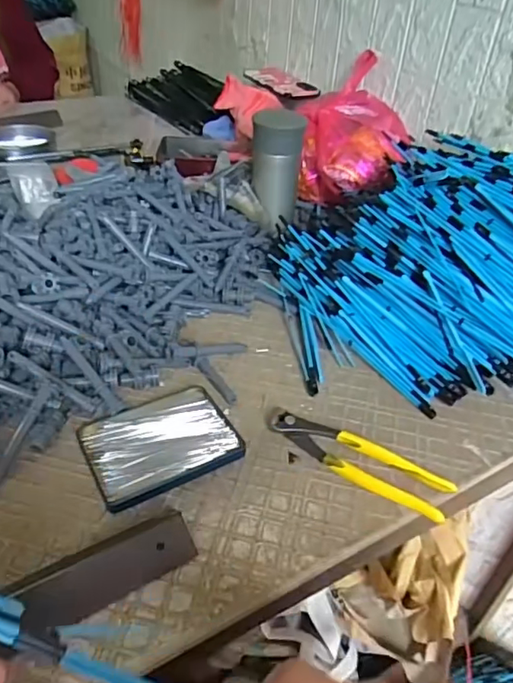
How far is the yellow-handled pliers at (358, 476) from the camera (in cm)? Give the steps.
Edges: (267, 425), (444, 514)
Actual span across the view ≈ 17.8 cm
Span in the image = √((444 - 267)² + (514 - 425)²) = 198 px
Focal length ≈ 540 px
Distance from the camera = focal length · actual span / span in the image = 540 · 17.8 / 198 = 48.5 cm
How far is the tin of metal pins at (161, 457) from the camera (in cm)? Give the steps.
Edges: (90, 472), (225, 414)
Actual span across the view ≈ 13.3 cm
Span in the image = √((225 - 90)² + (472 - 414)²) = 147 px
Distance from the camera = focal length · actual span / span in the image = 540 · 13.3 / 147 = 48.9 cm
